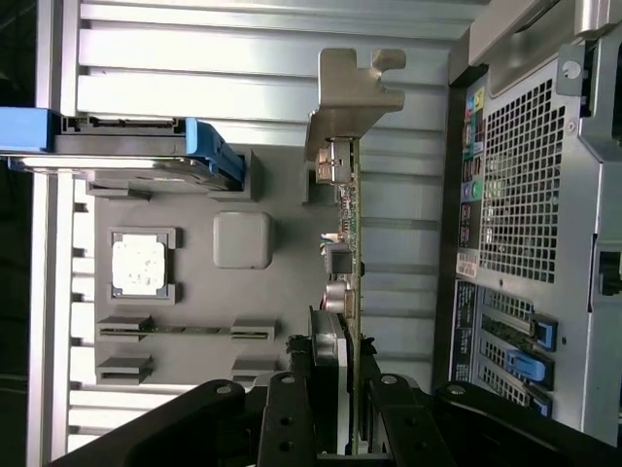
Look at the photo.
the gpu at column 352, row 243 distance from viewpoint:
0.143 m
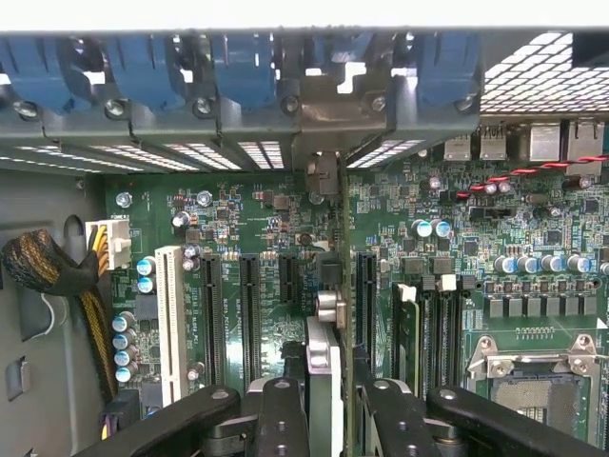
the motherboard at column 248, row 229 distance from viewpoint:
0.198 m
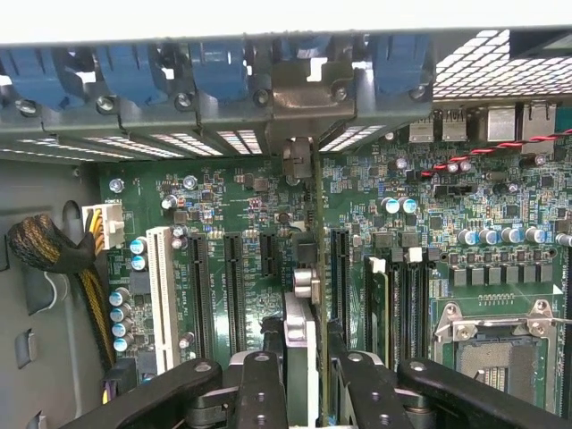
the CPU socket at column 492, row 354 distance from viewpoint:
0.213 m
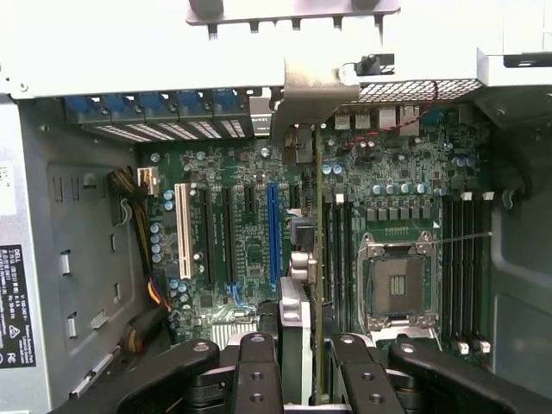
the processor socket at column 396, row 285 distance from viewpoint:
0.323 m
